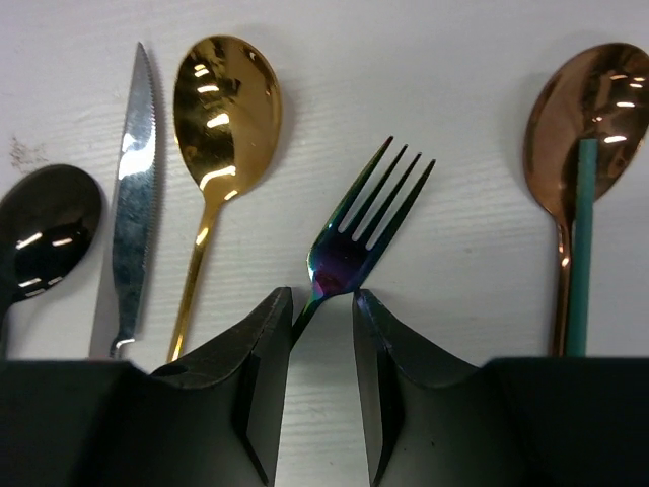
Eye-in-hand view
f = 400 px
Depth estimate for pixel (356, 228), please. [cm] Digits only.
14.8
What distance is pixel (137, 438) from the camera at in cm? Digits only.
3.7
How far off is pixel (248, 136) from whoever took this picture in cm? Digits only.
13.2
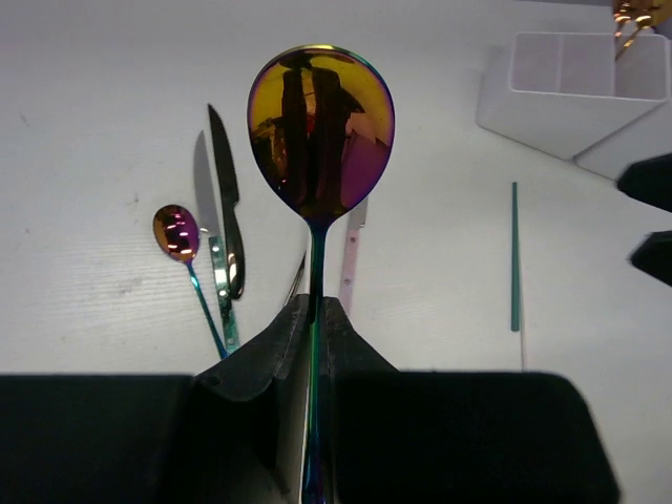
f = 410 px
Depth estimate for pixel (526, 319), please. [cm] Digits only.
46.0
What distance is pixel (603, 470) from the camera at in cm? Digits only.
2.9
How far off is pixel (82, 83) from whoever took this picture in cm? Digits only.
41.7
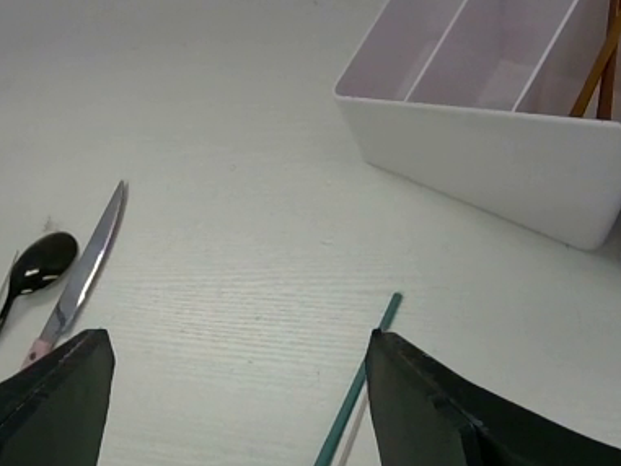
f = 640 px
Depth estimate for pixel (5, 264), please. [cm] Digits only.
43.7
What distance is pixel (416, 199) from the camera at in cm? Digits only.
37.5
How far off is pixel (92, 61) from whoever took this picture in cm? Digits only.
48.5
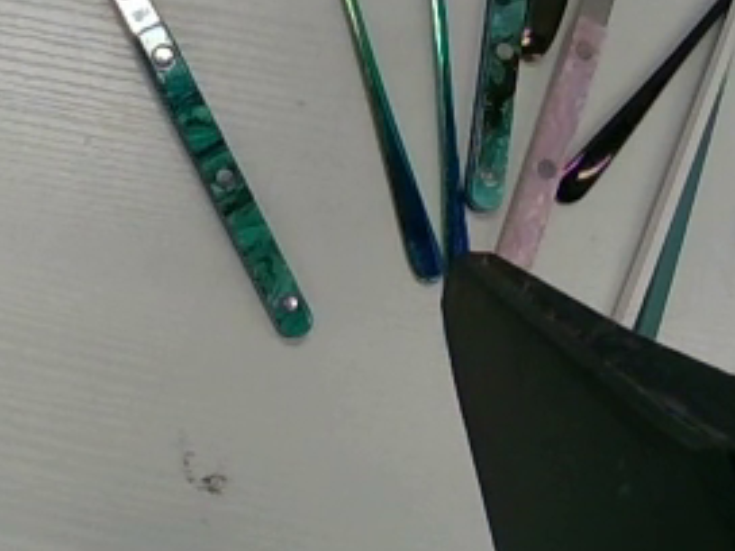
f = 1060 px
Depth estimate for pixel (539, 141), please. [cm] Digits only.
38.1
What distance is pixel (687, 125) from the camera at in cm? Digits only.
39.5
How far off is pixel (236, 4) from whoever took this picture in cm? Digits only.
35.8
